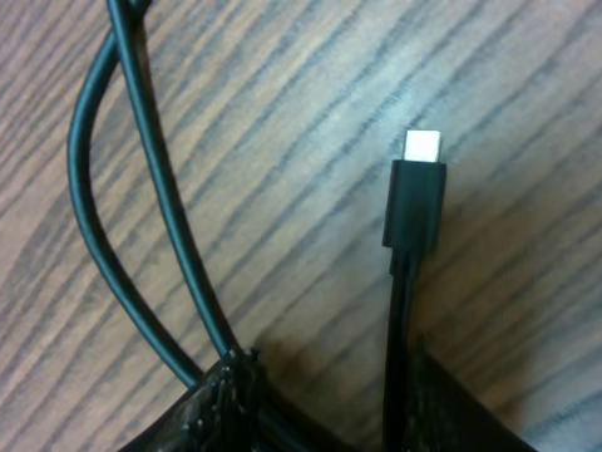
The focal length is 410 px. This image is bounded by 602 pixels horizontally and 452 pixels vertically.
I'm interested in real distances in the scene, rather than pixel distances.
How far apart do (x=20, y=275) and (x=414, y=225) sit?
0.125m

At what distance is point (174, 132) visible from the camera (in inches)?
4.57

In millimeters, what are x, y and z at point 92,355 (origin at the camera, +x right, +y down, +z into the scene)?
(-63, 40, 130)

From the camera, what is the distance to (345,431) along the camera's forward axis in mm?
105

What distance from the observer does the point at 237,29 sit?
10.8 cm

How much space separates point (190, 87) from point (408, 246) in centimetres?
7.3

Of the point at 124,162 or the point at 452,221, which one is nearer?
the point at 452,221

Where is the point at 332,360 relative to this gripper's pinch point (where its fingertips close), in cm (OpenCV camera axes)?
(0.0, 0.0, 1.0)

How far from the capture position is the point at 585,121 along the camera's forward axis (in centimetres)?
8.3

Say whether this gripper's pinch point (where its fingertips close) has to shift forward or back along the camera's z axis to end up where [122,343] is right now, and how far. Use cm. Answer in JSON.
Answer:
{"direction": "forward", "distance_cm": 3.1}

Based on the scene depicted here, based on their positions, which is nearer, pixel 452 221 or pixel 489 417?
pixel 489 417

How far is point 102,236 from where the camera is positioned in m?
0.124

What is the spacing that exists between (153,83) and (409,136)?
73 mm

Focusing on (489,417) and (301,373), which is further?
(301,373)

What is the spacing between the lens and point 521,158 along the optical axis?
0.088 meters

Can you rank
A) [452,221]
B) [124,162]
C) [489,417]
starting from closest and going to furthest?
[489,417] < [452,221] < [124,162]

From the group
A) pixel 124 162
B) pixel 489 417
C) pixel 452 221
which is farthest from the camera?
pixel 124 162

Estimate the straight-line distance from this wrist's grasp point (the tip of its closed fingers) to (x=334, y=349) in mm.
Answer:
10

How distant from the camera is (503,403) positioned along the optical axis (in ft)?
0.301

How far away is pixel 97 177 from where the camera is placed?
0.125 metres

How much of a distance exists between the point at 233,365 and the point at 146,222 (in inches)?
2.16

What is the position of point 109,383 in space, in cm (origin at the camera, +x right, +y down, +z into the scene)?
(-5.7, 4.8, 12.8)

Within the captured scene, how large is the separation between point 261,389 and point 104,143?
0.083 meters

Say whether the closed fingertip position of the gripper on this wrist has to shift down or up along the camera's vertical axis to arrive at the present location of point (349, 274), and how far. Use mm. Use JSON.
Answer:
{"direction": "up", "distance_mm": 22}

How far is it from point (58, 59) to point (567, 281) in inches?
5.98

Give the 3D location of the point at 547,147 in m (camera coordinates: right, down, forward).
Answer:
(0.055, -0.018, 0.086)

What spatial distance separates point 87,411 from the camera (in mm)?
132
